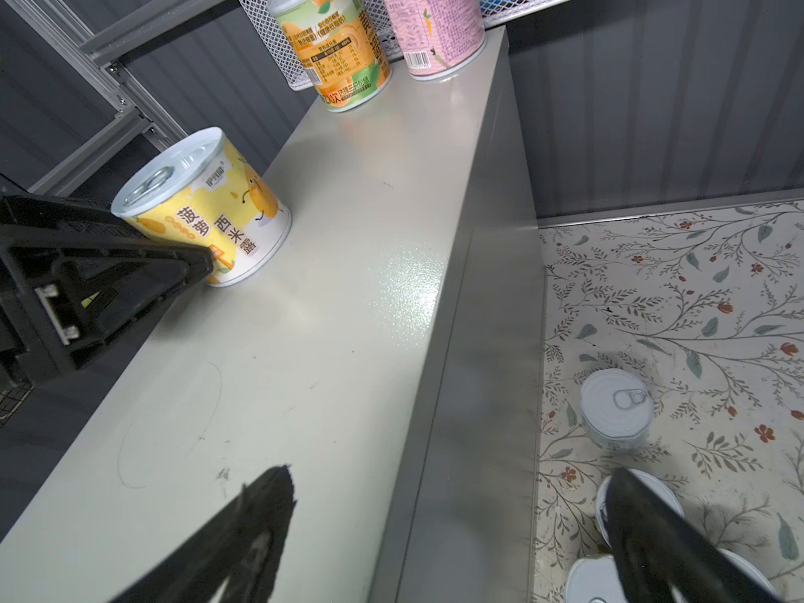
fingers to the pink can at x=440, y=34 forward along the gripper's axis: 0.27 m
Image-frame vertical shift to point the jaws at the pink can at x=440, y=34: up
